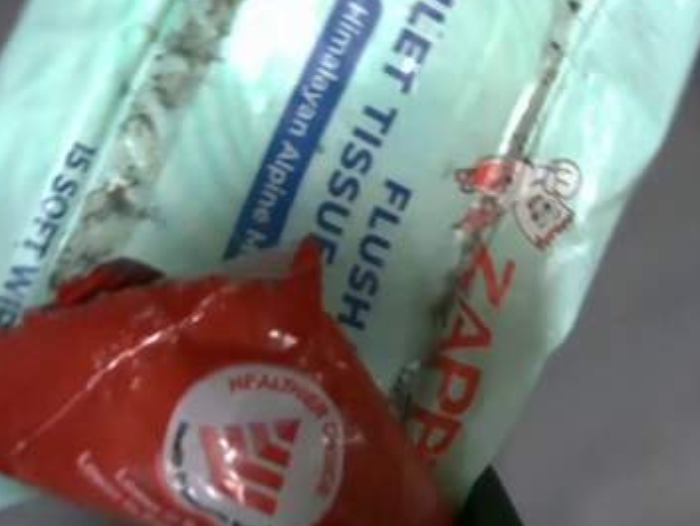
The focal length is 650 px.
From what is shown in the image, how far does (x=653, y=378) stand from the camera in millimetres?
105

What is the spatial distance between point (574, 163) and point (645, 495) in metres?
0.067

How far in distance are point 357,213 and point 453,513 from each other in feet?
0.114

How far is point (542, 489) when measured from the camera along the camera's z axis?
0.101 meters

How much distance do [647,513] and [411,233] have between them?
7.5 cm

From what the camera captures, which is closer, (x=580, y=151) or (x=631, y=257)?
(x=580, y=151)

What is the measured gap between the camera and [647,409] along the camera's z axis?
10.5 cm

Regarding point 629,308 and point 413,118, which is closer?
point 413,118

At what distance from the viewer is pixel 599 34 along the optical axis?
7.2cm

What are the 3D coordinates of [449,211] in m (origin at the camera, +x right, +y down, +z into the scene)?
(0.011, -0.006, 0.070)

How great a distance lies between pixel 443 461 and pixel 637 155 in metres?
0.044

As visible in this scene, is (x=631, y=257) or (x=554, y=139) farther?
(x=631, y=257)

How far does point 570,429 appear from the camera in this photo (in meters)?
0.101

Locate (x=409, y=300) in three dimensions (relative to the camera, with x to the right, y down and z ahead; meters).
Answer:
(0.007, 0.004, 0.071)

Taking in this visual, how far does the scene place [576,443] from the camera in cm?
10.2

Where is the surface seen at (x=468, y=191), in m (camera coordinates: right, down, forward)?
(0.013, -0.008, 0.070)

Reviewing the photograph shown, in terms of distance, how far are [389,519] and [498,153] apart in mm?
40

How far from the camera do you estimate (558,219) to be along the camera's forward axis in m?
0.073

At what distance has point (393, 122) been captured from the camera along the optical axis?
6.7 centimetres

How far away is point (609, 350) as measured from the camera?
10.2cm

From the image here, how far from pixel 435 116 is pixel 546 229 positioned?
1.8 centimetres
